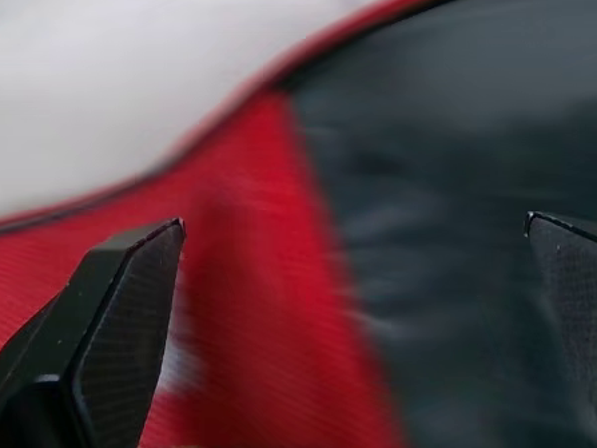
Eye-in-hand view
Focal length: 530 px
pixel (577, 356) z-depth: 9 cm
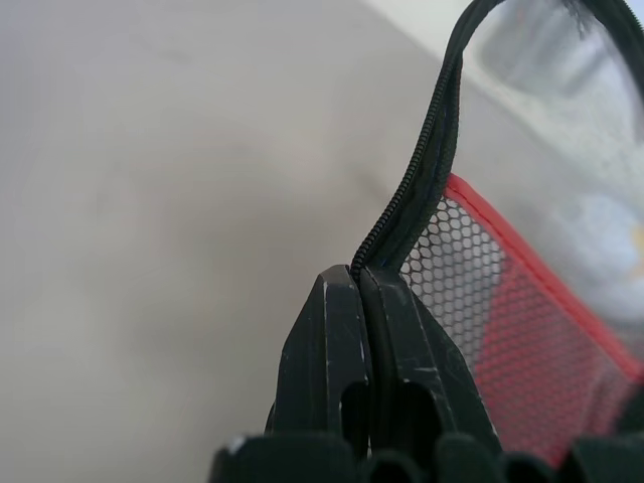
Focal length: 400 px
pixel (450, 362) z-depth: 7 cm
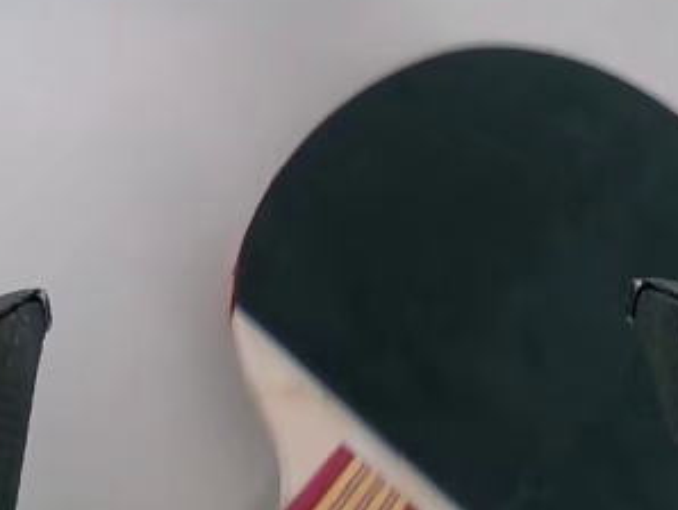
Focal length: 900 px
pixel (185, 461) z-depth: 22 cm
